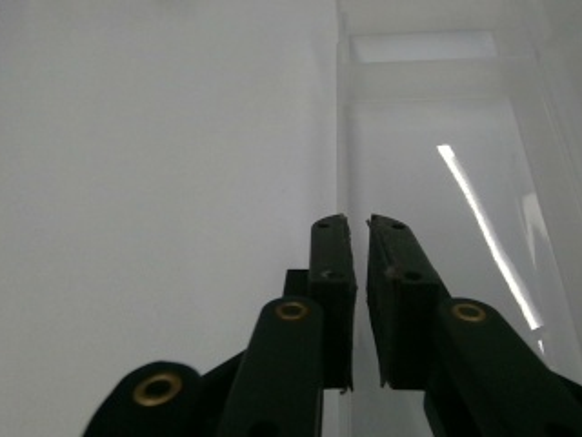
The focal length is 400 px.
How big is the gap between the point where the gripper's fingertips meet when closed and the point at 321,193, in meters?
0.037

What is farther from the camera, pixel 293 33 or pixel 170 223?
pixel 293 33

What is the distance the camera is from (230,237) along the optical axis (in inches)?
5.57

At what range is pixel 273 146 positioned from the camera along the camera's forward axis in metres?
0.157

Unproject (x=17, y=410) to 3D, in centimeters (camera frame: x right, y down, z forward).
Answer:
(-8.2, 5.8, 12.4)

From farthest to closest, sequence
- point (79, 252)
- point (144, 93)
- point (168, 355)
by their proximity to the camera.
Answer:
point (144, 93)
point (79, 252)
point (168, 355)

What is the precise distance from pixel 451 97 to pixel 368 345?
9.4 cm

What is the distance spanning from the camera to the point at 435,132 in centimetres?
12.6

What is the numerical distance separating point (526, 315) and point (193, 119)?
141mm

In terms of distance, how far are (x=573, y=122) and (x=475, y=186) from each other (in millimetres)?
44

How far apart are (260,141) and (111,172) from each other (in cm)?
6.1

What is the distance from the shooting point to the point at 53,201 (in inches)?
6.29

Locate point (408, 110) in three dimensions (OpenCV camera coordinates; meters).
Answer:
(0.041, -0.037, 0.134)

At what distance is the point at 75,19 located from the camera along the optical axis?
214mm

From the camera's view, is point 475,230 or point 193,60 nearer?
point 475,230

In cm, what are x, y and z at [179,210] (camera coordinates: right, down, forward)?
(-4.1, -0.3, 15.0)

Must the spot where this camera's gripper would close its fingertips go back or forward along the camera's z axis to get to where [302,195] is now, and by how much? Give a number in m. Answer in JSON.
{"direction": "forward", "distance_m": 0.034}

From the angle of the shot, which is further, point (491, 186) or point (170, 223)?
point (170, 223)

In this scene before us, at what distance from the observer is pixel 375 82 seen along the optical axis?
0.145 meters

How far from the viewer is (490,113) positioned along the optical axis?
0.129 meters

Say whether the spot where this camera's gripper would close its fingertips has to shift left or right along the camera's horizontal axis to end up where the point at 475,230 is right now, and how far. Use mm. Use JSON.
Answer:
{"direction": "right", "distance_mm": 33}

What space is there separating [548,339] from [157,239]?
12.4cm

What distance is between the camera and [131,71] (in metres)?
0.189

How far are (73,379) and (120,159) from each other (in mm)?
83

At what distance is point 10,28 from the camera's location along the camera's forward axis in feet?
0.713

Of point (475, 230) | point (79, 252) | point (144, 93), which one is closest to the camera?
point (475, 230)

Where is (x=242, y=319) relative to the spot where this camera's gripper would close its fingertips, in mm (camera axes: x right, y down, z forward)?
(-32, 26, 16)
